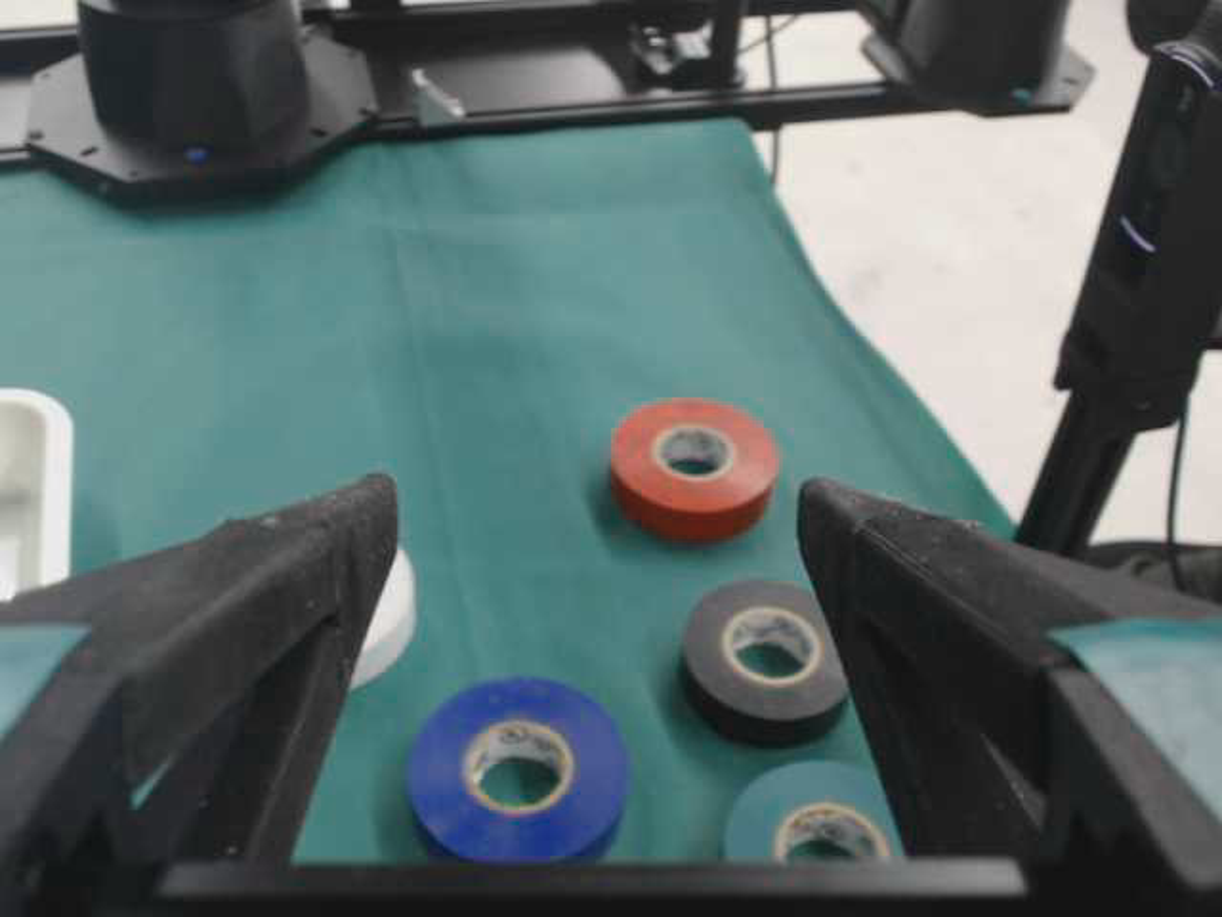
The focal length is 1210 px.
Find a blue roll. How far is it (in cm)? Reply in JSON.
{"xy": [541, 721], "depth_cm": 42.5}
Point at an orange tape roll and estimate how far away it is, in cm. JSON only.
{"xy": [694, 459], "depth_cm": 55.7}
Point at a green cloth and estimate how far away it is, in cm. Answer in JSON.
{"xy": [447, 316], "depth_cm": 63.2}
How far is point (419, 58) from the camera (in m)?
0.862
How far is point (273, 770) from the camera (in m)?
0.128
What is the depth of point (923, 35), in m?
0.829
